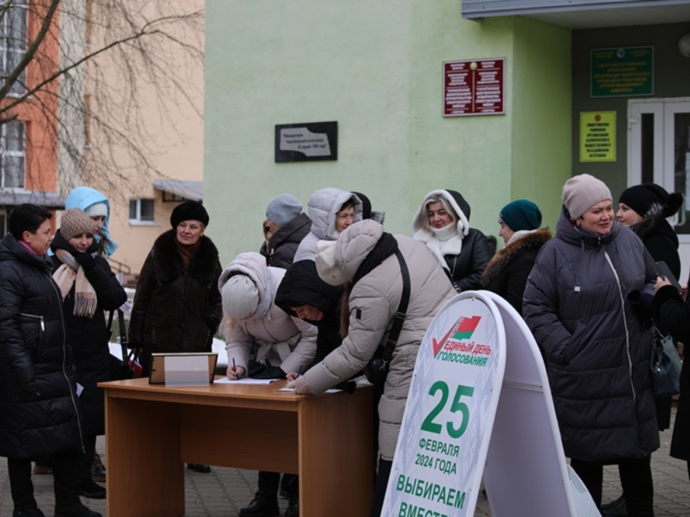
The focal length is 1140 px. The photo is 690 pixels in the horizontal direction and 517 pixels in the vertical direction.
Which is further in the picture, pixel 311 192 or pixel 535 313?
pixel 311 192

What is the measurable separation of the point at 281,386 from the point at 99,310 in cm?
186

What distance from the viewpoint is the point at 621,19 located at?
35.5 ft

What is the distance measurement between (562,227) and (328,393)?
1.48 metres

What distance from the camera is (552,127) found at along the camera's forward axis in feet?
36.9

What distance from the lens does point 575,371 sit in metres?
5.65

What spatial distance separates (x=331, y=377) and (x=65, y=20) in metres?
16.3

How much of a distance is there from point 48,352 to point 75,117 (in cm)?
1426

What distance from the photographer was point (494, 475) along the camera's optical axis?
16.5 ft

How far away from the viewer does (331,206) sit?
23.7ft

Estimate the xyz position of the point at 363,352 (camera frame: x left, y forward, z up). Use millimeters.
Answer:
(-86, 5368, -447)

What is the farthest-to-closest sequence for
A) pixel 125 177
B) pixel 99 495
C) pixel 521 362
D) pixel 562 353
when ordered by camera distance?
pixel 125 177
pixel 99 495
pixel 562 353
pixel 521 362

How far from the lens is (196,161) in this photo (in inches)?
1570

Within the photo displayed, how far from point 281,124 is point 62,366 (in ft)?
18.9

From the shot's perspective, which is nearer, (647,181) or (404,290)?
(404,290)

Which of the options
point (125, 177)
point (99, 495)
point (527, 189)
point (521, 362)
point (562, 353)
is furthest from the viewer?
point (125, 177)

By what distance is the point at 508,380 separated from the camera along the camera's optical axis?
15.7ft

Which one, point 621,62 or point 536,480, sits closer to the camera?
point 536,480

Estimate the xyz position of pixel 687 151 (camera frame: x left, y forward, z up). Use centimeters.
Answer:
(-336, 1118, 105)

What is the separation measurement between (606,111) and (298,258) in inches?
204

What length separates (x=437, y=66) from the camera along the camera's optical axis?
11049 mm

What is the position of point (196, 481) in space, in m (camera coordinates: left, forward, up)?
(1.03, 7.87, -1.55)

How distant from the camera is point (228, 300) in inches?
242
